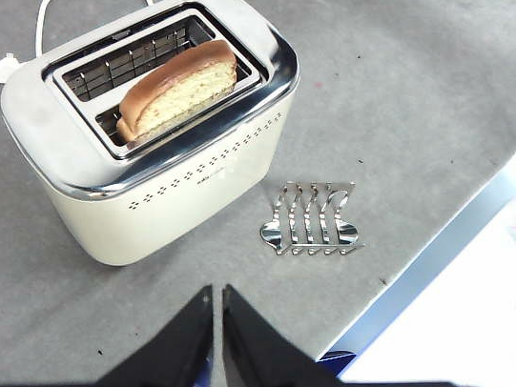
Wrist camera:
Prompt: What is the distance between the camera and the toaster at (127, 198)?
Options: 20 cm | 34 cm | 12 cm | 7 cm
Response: 34 cm

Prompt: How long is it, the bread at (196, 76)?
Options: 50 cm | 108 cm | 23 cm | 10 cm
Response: 10 cm

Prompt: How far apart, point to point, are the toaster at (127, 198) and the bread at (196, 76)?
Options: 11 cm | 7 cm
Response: 11 cm

